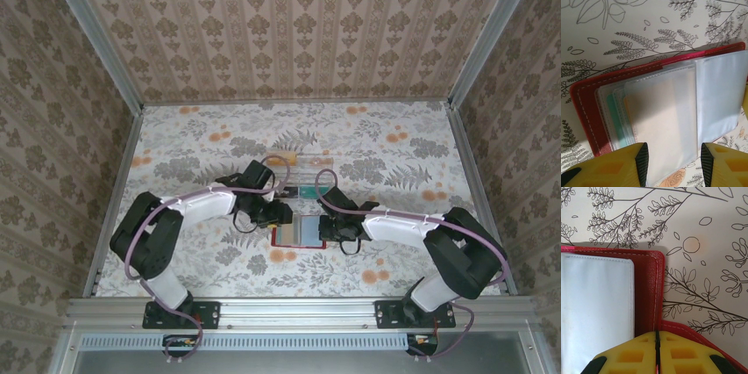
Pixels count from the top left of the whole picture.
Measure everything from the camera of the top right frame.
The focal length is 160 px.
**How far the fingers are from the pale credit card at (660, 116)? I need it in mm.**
28 millimeters.

